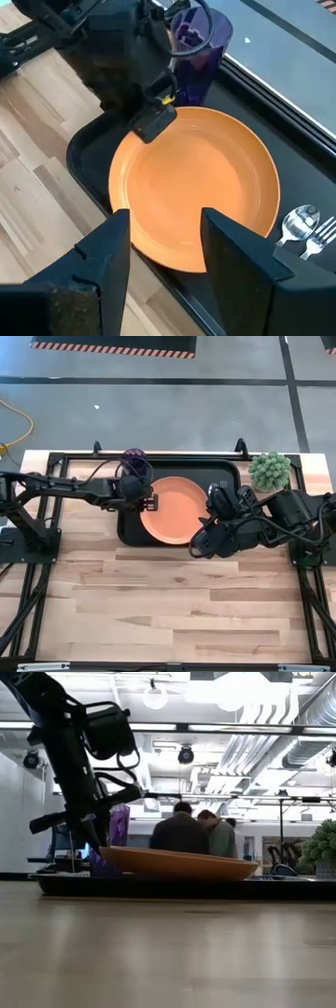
Find the distance between the spoon at [299, 222] and the camera.
Options: 9.1in | 18.5in
18.5in
Which direction and how far sideways to align the fingertips with the spoon at [299, 222]?
Options: 9.4in to the left | 9.4in to the right
9.4in to the right
